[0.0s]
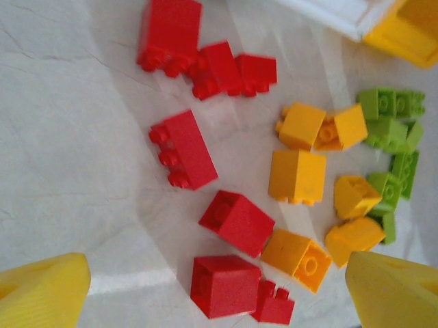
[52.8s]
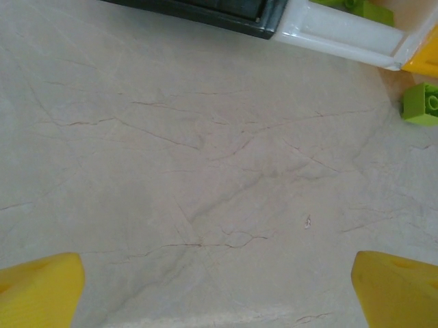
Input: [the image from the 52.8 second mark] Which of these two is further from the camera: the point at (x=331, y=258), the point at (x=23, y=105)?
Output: The point at (x=331, y=258).
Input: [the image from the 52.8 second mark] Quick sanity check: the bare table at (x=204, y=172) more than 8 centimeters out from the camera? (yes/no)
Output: Yes.
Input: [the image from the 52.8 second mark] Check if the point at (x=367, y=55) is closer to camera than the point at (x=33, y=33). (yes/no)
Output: No.
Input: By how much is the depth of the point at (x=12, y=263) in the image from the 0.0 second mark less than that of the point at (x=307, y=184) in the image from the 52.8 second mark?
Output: 6.7 centimeters.
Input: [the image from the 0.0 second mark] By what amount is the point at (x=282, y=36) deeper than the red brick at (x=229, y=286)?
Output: Around 6.0 centimeters.
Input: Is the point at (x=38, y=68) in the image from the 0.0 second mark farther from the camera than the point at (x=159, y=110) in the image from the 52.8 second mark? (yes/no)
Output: No.
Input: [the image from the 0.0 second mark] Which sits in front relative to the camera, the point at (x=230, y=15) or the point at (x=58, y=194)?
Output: The point at (x=58, y=194).
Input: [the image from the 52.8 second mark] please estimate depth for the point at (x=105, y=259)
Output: Around 16.6 centimeters.
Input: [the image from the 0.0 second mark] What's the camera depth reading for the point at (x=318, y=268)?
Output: Around 21.0 centimeters.
